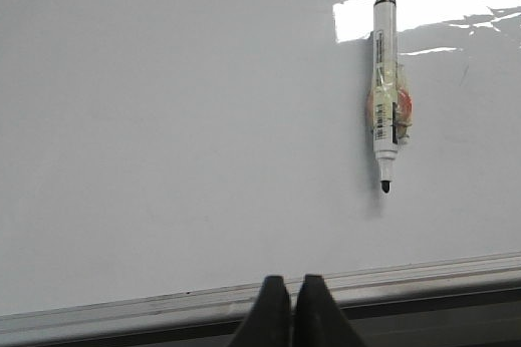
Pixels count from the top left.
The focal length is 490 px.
1. To point the jaws dead-on at the marker at (384, 89), how much should they move horizontally and vertically in the gripper's frame?
Right 63 mm, then up 9 mm.
2. Would the gripper still be short of the marker at (384, 89) after advancing 420 mm in the direction it points? Yes or no?
No.
